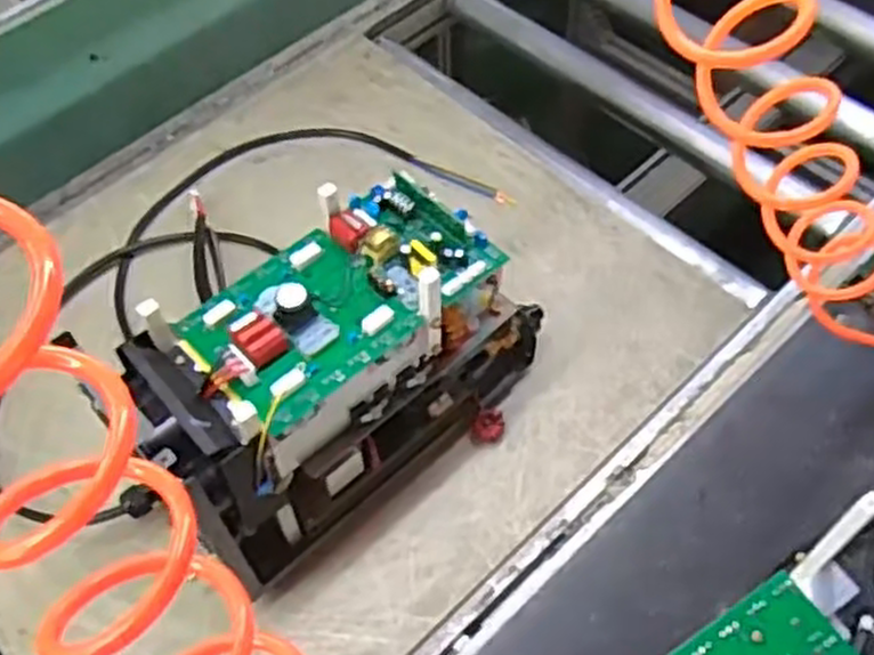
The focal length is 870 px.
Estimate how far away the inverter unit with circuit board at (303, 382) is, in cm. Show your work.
Endpoints: (169, 470), (477, 226)
Physical size ≈ 31.8 cm
Size in pixels = √((477 - 169)² + (470 - 226)²) = 393 px
Depth = focal length · physical size / size in pixels = 870 · 31.8 / 393 = 70.4 cm
